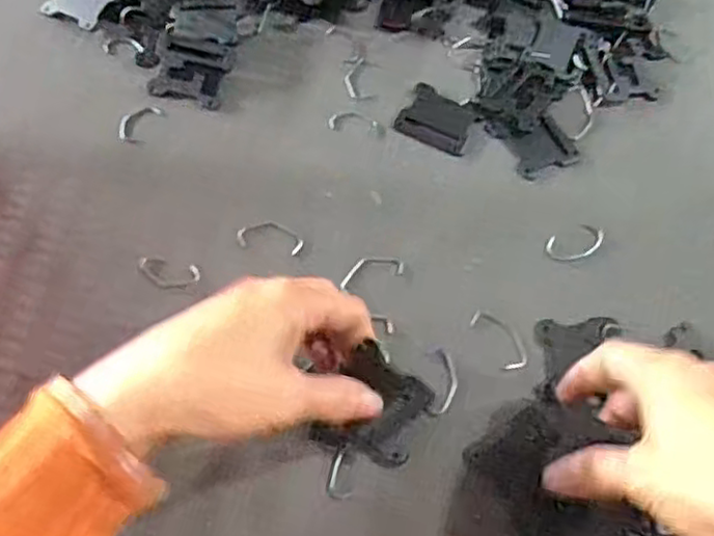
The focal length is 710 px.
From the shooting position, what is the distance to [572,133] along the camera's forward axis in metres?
0.466

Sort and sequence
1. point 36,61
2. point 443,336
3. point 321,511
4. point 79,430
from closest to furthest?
point 79,430
point 321,511
point 443,336
point 36,61

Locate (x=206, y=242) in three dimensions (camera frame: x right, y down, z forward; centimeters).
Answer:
(-8.8, -1.5, 41.2)

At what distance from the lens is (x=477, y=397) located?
0.368 metres

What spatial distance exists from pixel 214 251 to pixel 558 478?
220 millimetres

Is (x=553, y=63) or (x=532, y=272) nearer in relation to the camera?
(x=532, y=272)

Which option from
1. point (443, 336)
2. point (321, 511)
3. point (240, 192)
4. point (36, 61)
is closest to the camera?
point (321, 511)

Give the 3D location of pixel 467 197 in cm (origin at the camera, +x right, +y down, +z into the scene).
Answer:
(6.8, -4.3, 43.6)

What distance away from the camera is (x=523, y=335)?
15.22 inches

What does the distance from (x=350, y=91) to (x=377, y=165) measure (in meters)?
0.065

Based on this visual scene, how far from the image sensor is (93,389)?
0.247 metres

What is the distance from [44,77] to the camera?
46.3cm

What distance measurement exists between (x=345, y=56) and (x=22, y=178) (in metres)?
0.222

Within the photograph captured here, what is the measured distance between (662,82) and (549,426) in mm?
273

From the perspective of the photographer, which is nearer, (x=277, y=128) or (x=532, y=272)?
(x=532, y=272)

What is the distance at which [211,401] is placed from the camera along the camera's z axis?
0.261 m

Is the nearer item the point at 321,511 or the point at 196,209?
the point at 321,511

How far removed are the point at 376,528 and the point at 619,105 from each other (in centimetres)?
32.2

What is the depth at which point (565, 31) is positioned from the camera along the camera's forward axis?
502 mm

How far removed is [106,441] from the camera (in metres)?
0.240

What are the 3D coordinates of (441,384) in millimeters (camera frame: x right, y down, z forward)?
(44, 61, 370)

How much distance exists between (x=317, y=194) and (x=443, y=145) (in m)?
0.093

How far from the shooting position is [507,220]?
429 millimetres
